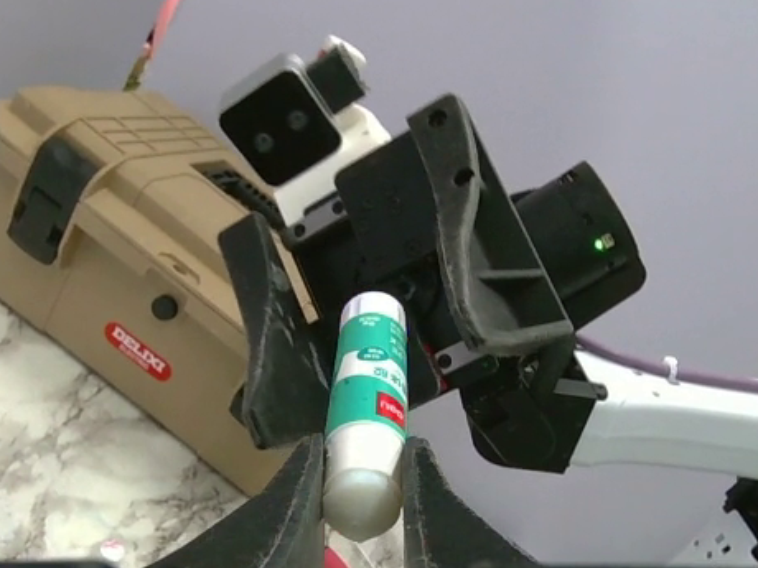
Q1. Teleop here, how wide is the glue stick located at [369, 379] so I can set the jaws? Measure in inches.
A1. approximately 0.7 inches

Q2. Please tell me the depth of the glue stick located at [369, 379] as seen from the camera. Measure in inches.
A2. approximately 6.1 inches

